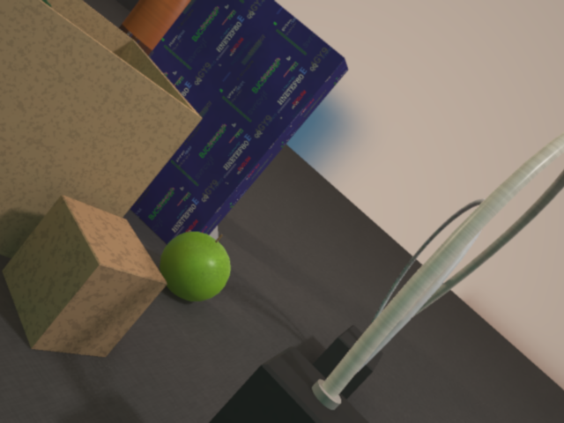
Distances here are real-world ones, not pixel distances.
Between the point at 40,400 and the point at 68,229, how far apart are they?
10.7 cm

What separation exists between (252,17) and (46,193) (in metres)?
0.355

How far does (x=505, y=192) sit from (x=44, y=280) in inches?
11.38

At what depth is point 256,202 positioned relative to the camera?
4.432ft

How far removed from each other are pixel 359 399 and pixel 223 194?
0.316 metres

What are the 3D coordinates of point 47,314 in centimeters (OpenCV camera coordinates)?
(-14.8, 6.5, 33.7)

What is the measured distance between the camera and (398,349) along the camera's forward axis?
1.114 m

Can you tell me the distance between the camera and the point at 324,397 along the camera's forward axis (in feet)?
0.937

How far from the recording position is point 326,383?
11.46 inches

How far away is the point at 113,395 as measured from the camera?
35.5 cm

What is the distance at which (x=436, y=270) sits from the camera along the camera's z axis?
0.946 ft

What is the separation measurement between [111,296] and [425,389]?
2.588 feet

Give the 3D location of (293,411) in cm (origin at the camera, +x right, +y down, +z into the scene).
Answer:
(0.6, 10.0, 27.0)

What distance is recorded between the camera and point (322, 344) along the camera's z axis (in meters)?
0.775

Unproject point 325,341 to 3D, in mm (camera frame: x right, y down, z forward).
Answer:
(65, 192, 795)

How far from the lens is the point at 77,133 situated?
0.374m

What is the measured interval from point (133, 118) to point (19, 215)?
0.108m

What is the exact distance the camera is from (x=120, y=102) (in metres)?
0.376
